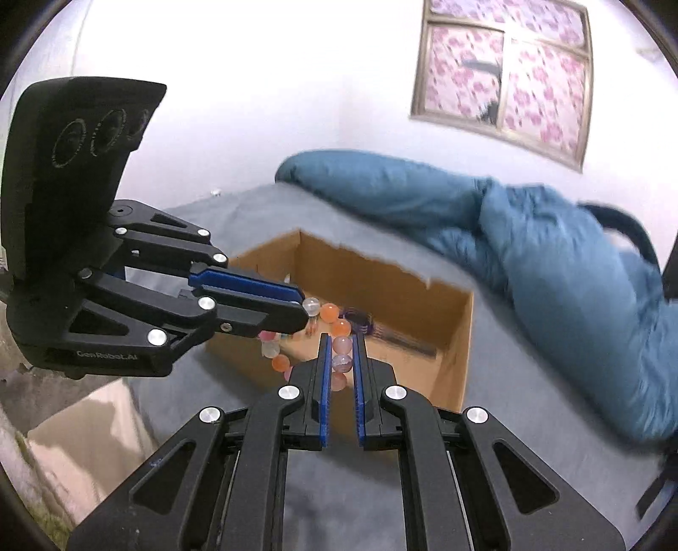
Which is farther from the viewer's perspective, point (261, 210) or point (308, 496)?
point (261, 210)

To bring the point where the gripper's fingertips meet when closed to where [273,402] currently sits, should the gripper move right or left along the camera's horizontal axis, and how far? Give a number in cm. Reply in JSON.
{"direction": "left", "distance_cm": 2.4}

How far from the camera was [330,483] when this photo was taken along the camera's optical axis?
193 millimetres

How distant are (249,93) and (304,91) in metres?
0.472

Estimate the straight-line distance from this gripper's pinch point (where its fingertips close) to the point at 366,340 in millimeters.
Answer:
251

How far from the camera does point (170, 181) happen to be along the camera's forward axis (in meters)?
1.209

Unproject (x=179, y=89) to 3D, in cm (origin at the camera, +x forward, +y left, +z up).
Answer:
(93.9, 95.5, 108.1)

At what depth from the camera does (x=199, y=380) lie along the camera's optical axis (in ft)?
0.847

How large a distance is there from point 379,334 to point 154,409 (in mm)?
330

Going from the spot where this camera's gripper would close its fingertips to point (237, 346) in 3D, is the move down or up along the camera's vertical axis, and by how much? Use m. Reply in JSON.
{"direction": "down", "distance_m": 0.034}

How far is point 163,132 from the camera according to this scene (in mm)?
1020

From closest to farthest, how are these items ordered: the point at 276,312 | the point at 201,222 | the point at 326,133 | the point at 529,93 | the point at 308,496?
the point at 276,312, the point at 308,496, the point at 201,222, the point at 529,93, the point at 326,133

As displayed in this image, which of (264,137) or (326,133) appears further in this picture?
(326,133)

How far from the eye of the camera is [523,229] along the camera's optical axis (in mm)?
404

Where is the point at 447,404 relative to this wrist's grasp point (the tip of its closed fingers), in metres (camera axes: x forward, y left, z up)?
(0.074, -0.090, -0.077)

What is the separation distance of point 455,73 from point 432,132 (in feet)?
1.909

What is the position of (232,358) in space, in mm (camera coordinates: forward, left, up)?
(276, 136, -93)

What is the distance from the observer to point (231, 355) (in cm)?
27.3

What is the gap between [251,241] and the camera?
0.574m

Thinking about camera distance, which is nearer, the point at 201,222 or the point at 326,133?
the point at 201,222

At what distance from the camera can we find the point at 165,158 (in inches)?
43.65

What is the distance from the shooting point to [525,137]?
1328 mm

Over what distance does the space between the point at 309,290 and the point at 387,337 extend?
15.2cm

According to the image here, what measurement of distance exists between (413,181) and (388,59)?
173.1 centimetres

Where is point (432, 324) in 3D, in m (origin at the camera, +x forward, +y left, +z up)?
(0.363, -0.126, -0.067)

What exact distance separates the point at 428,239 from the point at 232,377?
2.018ft

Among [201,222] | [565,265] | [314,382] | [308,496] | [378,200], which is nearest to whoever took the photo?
[314,382]
